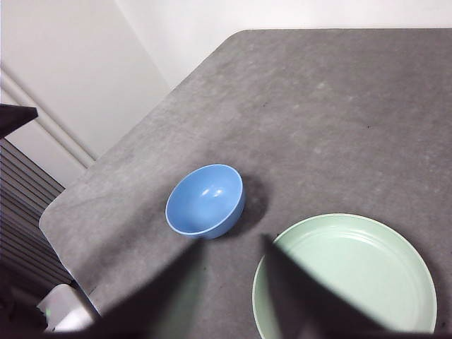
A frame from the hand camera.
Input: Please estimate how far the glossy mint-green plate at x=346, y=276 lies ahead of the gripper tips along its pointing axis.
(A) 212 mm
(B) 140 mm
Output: (A) 212 mm
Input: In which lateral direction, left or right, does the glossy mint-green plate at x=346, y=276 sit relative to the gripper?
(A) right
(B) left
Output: (A) right
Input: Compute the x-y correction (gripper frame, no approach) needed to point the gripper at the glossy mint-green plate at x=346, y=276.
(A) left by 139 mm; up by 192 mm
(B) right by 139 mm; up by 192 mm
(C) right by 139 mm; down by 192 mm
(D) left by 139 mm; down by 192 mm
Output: (C) right by 139 mm; down by 192 mm
